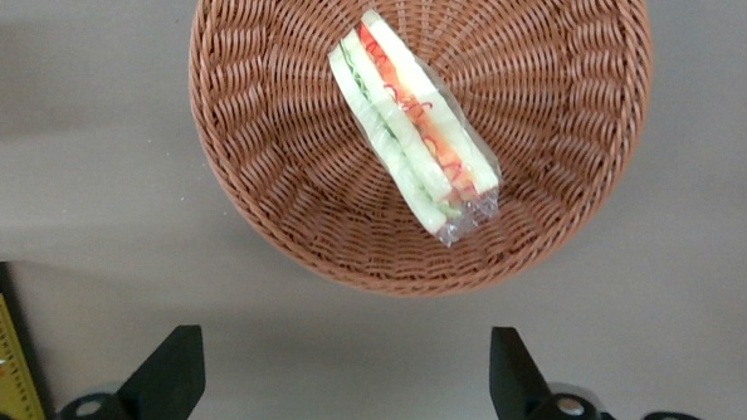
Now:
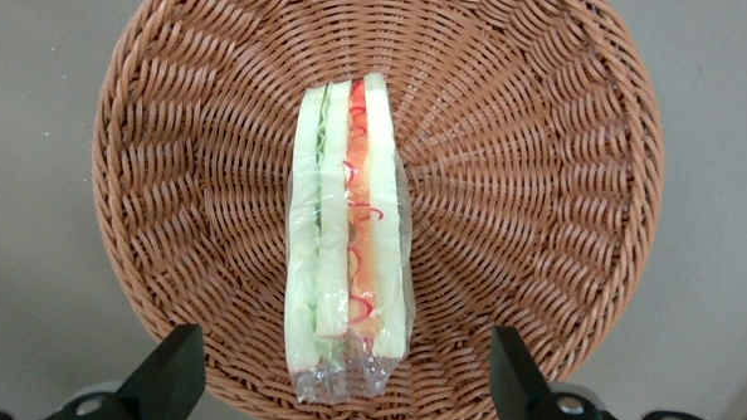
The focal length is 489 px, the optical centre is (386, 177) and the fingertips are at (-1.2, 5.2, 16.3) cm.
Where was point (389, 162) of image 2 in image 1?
[414, 67]
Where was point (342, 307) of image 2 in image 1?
[440, 174]
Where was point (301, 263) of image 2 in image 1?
[398, 166]
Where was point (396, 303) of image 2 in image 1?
[473, 153]
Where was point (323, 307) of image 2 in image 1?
[428, 181]
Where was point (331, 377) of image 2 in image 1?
[459, 221]
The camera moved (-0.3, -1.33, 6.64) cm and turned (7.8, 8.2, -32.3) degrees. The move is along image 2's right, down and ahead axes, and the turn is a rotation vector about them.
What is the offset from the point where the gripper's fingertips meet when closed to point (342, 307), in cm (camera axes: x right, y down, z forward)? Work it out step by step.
In image 1: (440, 174)
Lens distortion: small
With the camera's turn undone = (440, 174) rotated by (-7.8, -8.2, 32.3) degrees = (348, 248)
Disparity in y = 248 - 307 = -59 px
Pixels from centre = 248 - 177 = 71 px
Depth = (focal length * move down - pixels from centre * move ahead) / disparity = (489 * (-1.33) - 71 * 6.64) / (-59) = (-650.37 - 471.44) / (-59) = -1121.81 / (-59) = 19.0 cm
Right of the camera = (x - centre x) * depth / focal length = (342 - 386) * 19.0 / 489 = -1.7 cm
Down from the camera = (y - centre y) * depth / focal length = (307 - 177) * 19.0 / 489 = 5.1 cm
Offset = (right, down, depth) - fingertips = (-1.7, 5.1, 19.0) - (-1.2, 5.2, 16.3) = (-0.5, -0.1, 2.7) cm
Between the fingers? no
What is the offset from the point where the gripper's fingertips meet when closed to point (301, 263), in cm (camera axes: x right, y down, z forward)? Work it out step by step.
In image 1: (398, 166)
Lens distortion: small
With the camera's turn undone = (398, 166) rotated by (-7.8, -8.2, 32.3) degrees = (317, 218)
Disparity in y = 218 - 263 = -45 px
Pixels from centre = 218 - 177 = 41 px
Depth = (focal length * move down - pixels from centre * move ahead) / disparity = (489 * (-1.33) - 41 * 6.64) / (-45) = (-650.37 - 272.24) / (-45) = -922.61 / (-45) = 20.5 cm
Right of the camera = (x - centre x) * depth / focal length = (301 - 386) * 20.5 / 489 = -3.6 cm
Down from the camera = (y - centre y) * depth / focal length = (263 - 177) * 20.5 / 489 = 3.6 cm
Offset = (right, down, depth) - fingertips = (-3.6, 3.6, 20.5) - (-1.2, 5.2, 16.3) = (-2.4, -1.6, 4.2) cm
Between the fingers? no
